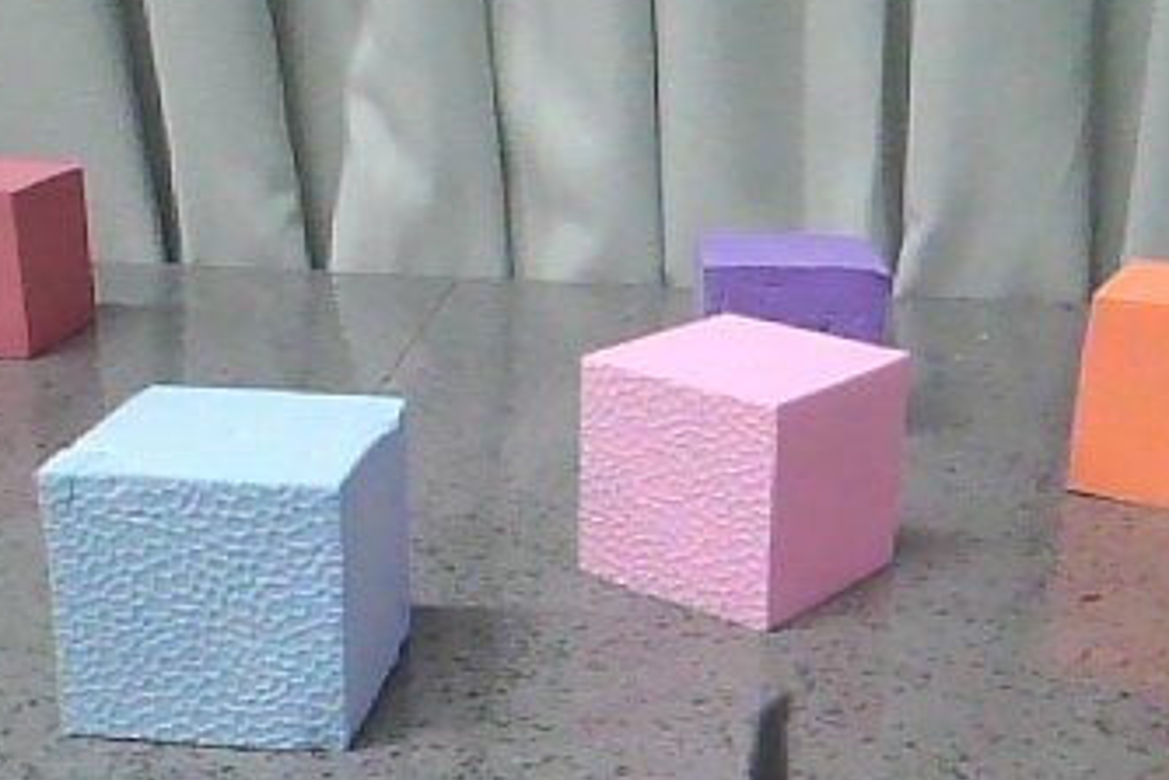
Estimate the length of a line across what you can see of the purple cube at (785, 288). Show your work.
True size ≈ 5.9 cm
Endpoints: (701, 288), (887, 288)
Apparent size = 887 - 701 = 186 px
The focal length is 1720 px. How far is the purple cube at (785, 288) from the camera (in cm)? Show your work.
Depth = focal length × true size / apparent size = 1720 × 5.9 / 186 = 54.6 cm
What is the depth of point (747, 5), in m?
0.729
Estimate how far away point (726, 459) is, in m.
0.415
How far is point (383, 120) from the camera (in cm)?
75.3
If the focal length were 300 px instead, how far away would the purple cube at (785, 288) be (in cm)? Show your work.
Depth = focal length × true size / apparent size = 300 × 5.9 / 186 = 9.5 cm
